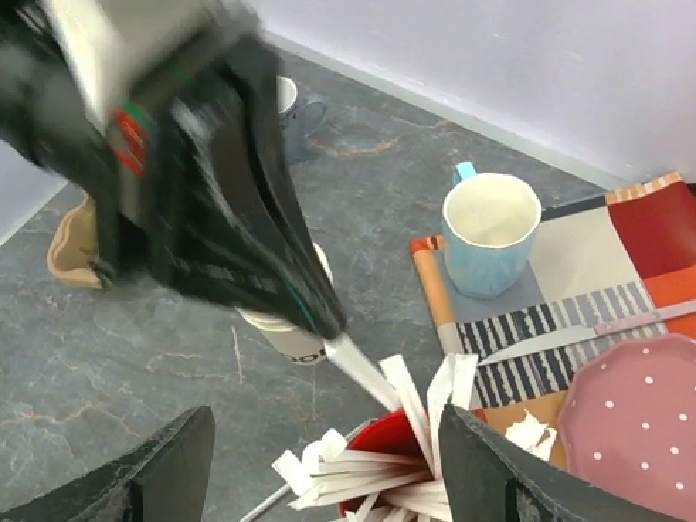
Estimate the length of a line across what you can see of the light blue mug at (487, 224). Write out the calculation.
Real span ≈ 12.0 cm
Endpoints: (464, 294), (504, 175)
Span in the image = √((504 - 464)² + (294 - 175)²) = 126 px
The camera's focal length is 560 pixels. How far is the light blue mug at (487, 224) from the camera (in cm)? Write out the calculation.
Depth = focal length × real span / span in the image = 560 × 12.0 / 126 = 53.3 cm
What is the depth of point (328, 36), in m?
0.764
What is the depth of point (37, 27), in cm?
18.6
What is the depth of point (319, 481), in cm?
31.8
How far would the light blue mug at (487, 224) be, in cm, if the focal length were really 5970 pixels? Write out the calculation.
Depth = focal length × real span / span in the image = 5970 × 12.0 / 126 = 568.6 cm
